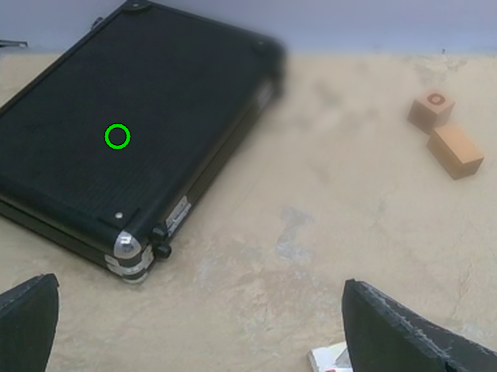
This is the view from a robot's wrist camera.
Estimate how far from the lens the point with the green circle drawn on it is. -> about 44.7 cm
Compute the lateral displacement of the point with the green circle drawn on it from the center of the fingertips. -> 8.7 cm left
